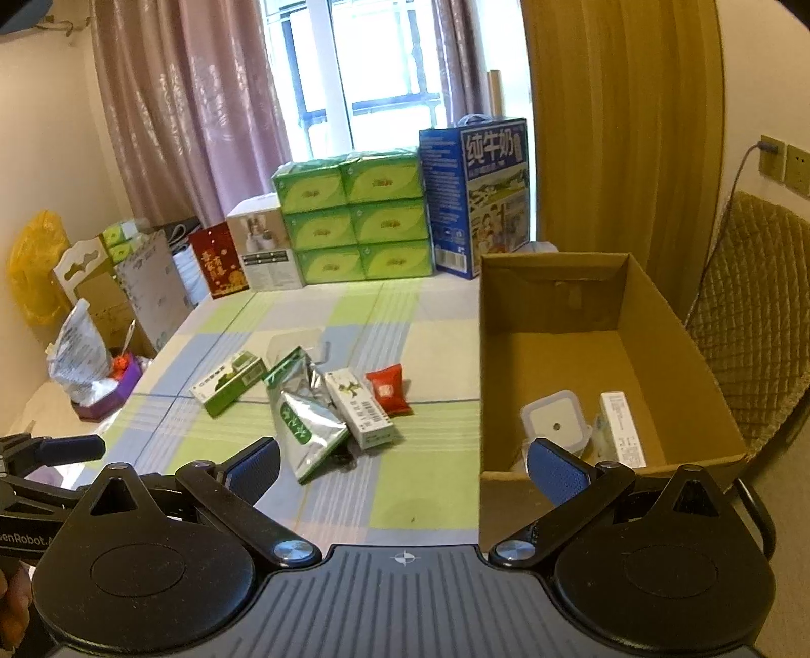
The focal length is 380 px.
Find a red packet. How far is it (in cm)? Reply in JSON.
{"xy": [388, 390], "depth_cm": 46.5}
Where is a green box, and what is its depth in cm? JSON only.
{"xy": [228, 382], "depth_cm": 50.8}
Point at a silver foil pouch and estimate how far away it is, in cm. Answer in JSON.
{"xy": [304, 423], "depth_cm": 42.0}
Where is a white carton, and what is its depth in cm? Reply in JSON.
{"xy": [621, 427], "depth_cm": 29.9}
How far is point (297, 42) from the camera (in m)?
1.264
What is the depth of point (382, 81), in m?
1.429
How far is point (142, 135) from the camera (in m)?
1.347
